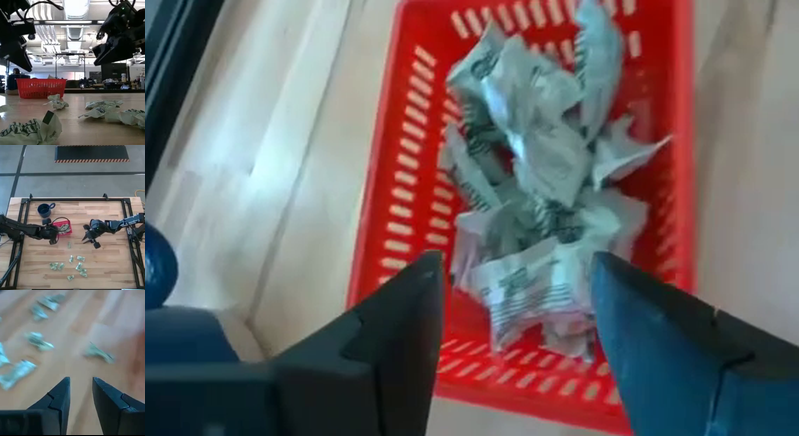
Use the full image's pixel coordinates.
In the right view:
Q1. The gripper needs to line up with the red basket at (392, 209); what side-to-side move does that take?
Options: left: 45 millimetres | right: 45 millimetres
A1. left: 45 millimetres

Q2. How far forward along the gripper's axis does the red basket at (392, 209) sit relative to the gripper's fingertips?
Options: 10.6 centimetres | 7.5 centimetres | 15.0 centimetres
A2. 7.5 centimetres

